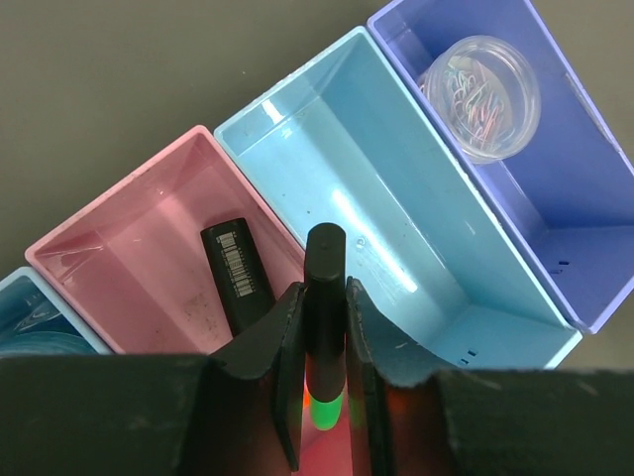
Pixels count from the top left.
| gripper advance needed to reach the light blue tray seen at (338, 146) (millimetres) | 100 |
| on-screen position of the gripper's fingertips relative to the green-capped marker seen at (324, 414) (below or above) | above |
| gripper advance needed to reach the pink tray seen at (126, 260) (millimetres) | 35 |
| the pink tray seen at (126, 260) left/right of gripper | left |
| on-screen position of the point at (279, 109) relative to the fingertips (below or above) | above |
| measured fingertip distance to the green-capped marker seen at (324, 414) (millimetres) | 51 |
